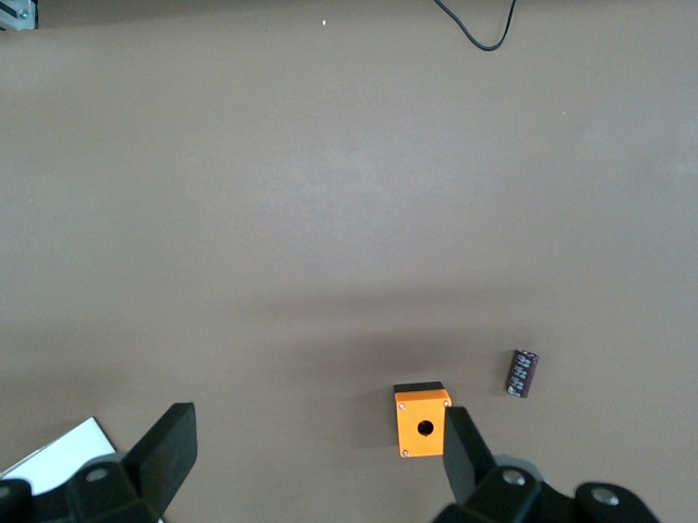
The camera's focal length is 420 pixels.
[request] Check whether the distance from the camera to the spot at (470, 299) exceeds 40 in. (yes/no)
[reply] no
[request] Check whether the distance from the camera to the spot at (401, 101) exceeds 40 in. (yes/no)
[reply] no
[request] Check whether the distance from the camera to the spot at (158, 113) exceeds 16 in. (yes/no)
[reply] yes
[request] Check whether the distance from the camera to the spot at (630, 294) exceeds 30 in. (yes/no)
[reply] no
[request] Check whether the distance from the camera to the spot at (251, 450) exceeds 10 in. (yes/no)
[reply] yes
